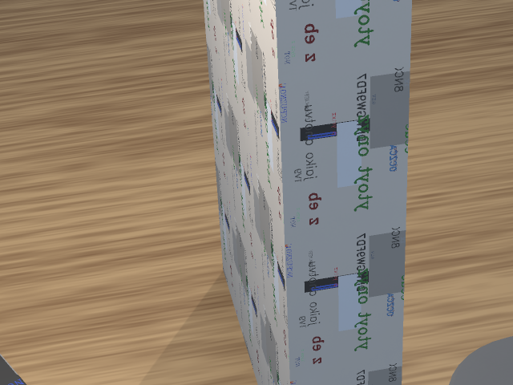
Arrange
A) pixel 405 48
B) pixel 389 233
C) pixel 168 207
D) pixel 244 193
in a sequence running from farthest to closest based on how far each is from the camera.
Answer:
1. pixel 168 207
2. pixel 244 193
3. pixel 389 233
4. pixel 405 48

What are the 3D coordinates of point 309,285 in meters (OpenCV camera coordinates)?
(0.023, 0.041, 0.559)

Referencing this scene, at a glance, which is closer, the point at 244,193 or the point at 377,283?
the point at 377,283

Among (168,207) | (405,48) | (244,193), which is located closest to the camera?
(405,48)

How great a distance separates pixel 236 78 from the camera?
2.015ft

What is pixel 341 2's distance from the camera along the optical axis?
1.595ft

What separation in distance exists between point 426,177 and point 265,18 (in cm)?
38.9

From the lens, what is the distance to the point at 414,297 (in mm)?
768

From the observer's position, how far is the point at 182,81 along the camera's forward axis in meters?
1.001

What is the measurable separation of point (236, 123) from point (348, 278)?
0.115m

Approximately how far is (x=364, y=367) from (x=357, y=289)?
4.7cm

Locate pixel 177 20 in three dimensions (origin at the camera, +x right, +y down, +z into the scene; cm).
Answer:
(-6.7, -14.7, 109.1)

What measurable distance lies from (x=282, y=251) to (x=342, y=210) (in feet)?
0.109

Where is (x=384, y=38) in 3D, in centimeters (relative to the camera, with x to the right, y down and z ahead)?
(5.0, -6.0, 49.9)

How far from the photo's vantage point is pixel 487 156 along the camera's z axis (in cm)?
89.2

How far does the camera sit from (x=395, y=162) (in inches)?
20.94

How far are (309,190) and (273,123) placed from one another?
32 mm

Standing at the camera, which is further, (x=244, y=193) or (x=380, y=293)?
(x=244, y=193)

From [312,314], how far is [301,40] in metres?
0.137

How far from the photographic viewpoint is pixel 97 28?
1085mm

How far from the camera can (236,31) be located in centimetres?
59.1

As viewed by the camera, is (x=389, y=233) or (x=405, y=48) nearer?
(x=405, y=48)

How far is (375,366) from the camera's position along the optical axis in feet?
1.946
